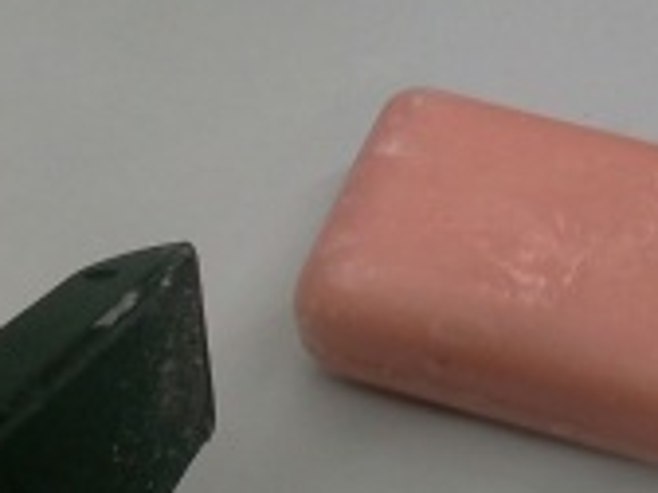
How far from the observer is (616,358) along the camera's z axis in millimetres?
125

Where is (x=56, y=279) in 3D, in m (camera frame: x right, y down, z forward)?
(-0.051, 0.006, 0.177)

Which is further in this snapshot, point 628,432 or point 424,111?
point 424,111

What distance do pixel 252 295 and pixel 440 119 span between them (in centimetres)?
5.0

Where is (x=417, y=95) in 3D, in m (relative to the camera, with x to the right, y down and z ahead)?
(0.016, -0.028, 0.156)

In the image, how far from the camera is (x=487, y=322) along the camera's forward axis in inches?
5.14

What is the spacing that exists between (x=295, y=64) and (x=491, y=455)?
10.4 cm

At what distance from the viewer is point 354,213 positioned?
0.14 meters

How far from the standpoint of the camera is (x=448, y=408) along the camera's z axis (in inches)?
5.98

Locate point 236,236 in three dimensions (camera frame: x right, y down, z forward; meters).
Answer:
(-0.017, -0.002, 0.178)

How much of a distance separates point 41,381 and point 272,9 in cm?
15.7

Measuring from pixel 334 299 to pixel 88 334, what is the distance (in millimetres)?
61

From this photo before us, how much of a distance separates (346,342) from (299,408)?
2.2 cm

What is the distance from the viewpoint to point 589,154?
0.473ft

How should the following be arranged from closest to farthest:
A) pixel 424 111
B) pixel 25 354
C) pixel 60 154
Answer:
pixel 25 354, pixel 424 111, pixel 60 154

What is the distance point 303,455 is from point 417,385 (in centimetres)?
2.4

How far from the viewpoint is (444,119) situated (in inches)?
5.95

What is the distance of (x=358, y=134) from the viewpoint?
19.0cm

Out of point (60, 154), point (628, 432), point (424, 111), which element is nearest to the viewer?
point (628, 432)

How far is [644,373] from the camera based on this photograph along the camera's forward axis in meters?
0.12

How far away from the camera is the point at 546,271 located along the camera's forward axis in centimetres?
13.2

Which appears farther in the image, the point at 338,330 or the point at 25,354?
the point at 338,330

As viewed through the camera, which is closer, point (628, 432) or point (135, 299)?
point (135, 299)
